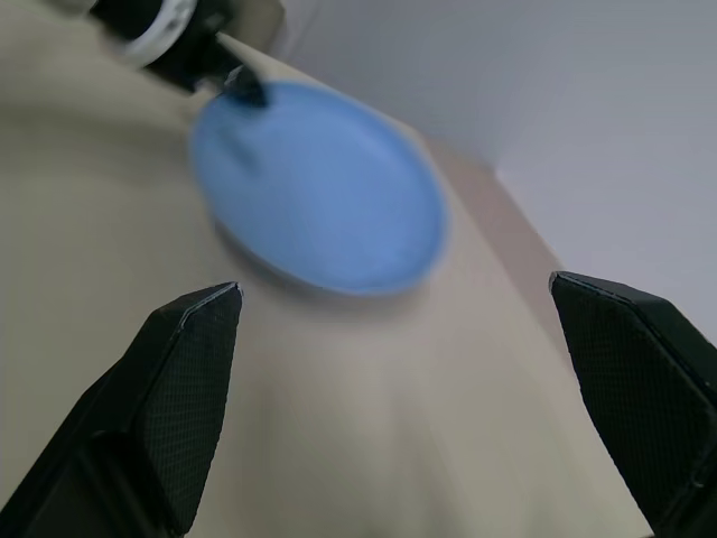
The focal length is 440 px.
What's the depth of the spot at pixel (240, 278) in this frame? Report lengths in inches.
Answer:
10.9 in
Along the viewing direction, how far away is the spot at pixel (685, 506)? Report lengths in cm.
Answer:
6.2 cm
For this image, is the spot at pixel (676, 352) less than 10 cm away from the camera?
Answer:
yes
